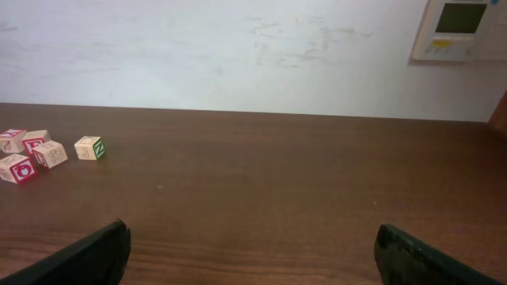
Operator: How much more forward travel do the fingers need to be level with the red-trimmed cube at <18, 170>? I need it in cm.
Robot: 24.5
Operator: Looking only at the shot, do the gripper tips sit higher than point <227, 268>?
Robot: yes
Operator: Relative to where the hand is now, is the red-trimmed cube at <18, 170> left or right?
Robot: left
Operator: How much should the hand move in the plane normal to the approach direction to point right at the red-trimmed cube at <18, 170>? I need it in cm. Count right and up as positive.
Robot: (-34.0, -12.1)
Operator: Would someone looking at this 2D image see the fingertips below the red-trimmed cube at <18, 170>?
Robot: yes
